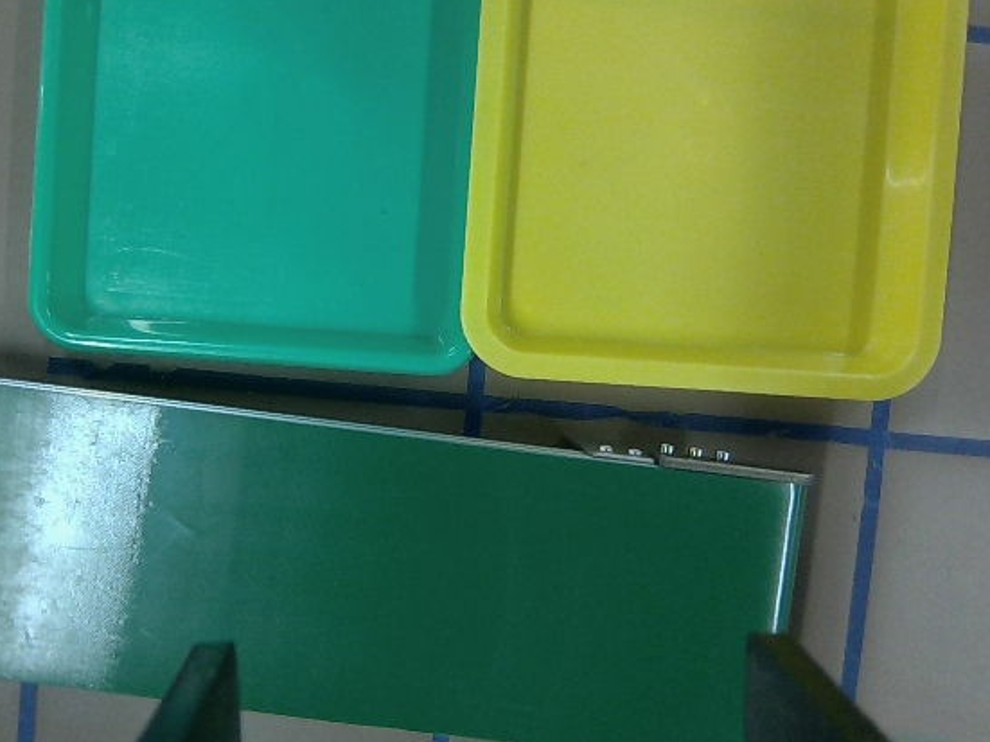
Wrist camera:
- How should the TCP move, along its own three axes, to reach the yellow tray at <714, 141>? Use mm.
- Move 155 millimeters right, 152 millimeters up and 336 millimeters forward.
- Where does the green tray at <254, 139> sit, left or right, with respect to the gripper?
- I'm going with left.
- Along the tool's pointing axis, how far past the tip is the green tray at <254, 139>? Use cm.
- 33.6 centimeters ahead.
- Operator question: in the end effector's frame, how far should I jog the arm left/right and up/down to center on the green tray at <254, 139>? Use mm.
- The alignment correction needed for the green tray at <254, 139> in the gripper's own frame is 111 millimeters left and 153 millimeters up.
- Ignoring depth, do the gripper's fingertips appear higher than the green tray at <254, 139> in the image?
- No.
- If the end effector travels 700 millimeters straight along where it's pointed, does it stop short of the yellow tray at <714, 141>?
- no
